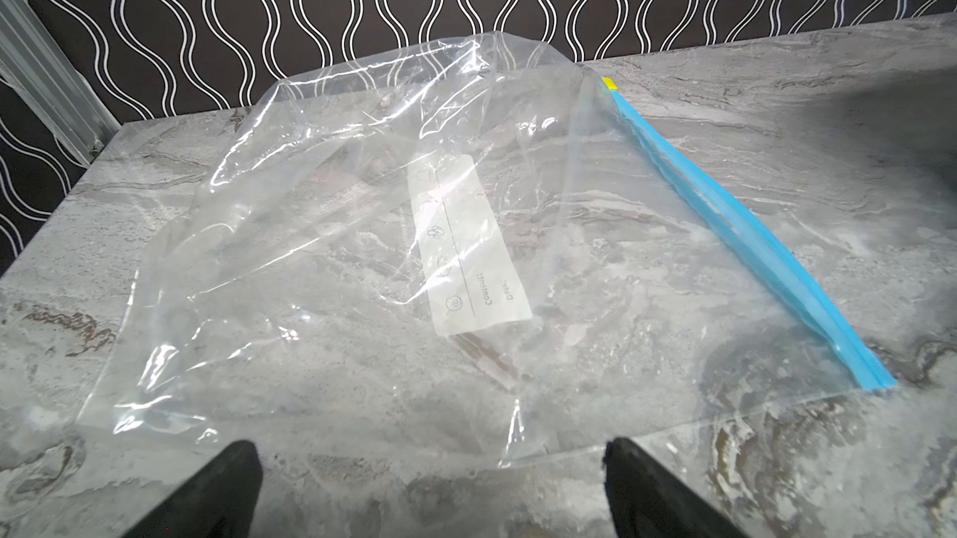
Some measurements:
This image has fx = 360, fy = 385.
Input: Figure out the distance from the fingertips to the blue zip strip @ (730, 219).
A: 10.1 centimetres
B: 22.5 centimetres
C: 15.1 centimetres
Output: B
